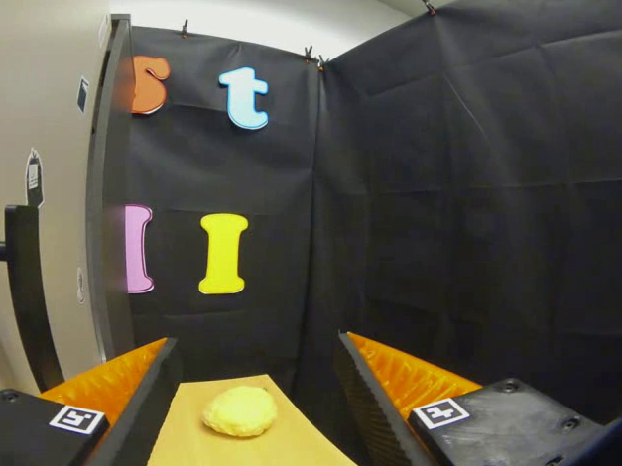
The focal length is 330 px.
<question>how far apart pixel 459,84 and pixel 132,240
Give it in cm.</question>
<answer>50 cm</answer>
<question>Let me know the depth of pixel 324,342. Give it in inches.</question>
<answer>21 in</answer>
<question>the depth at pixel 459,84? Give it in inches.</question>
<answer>13 in</answer>
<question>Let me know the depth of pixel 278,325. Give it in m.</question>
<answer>0.53 m</answer>
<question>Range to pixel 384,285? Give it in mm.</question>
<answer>436 mm</answer>
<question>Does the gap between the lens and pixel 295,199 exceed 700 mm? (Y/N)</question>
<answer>N</answer>
